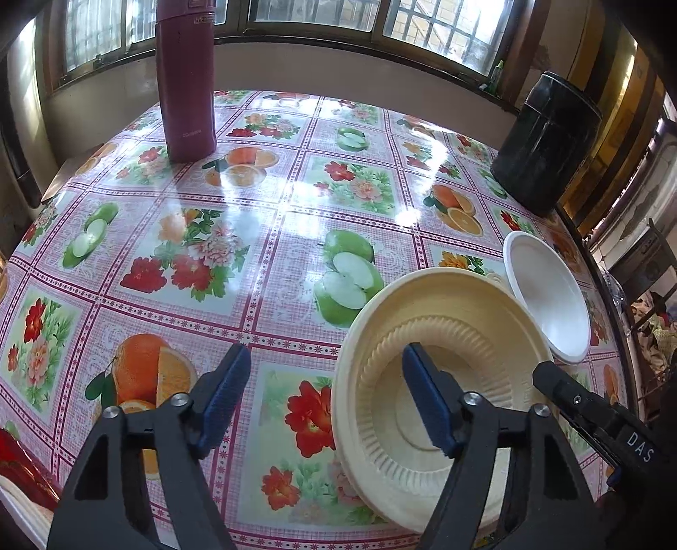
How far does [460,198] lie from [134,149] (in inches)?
17.77

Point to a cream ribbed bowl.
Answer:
(440, 364)

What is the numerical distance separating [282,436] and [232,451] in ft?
0.10

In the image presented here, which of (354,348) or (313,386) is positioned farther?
(313,386)

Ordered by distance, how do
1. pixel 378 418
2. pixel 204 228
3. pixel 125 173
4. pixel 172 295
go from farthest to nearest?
pixel 125 173
pixel 204 228
pixel 172 295
pixel 378 418

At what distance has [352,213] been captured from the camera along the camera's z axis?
0.776 feet

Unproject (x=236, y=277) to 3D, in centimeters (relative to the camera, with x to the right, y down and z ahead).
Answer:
(-6.3, 0.0, 17.6)

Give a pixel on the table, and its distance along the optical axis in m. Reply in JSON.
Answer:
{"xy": [254, 220], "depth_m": 0.212}

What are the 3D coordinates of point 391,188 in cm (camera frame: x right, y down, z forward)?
(7.4, -10.0, 27.5)

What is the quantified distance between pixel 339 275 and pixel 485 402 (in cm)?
13.8

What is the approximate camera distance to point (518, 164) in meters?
0.32

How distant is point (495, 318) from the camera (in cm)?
14.6

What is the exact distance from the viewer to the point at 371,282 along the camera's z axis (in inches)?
7.60

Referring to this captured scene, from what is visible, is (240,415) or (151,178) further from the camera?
(151,178)

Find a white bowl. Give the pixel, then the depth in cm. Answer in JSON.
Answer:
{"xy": [546, 292], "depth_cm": 20.0}

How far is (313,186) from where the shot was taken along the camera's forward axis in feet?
0.82

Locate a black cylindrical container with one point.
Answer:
(546, 144)

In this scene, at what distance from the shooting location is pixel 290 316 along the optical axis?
16.6cm

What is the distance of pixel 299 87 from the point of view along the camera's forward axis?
0.91m

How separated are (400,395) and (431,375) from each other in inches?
2.79

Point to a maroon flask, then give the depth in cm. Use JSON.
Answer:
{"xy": [186, 81], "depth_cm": 18.0}

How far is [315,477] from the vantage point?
111mm
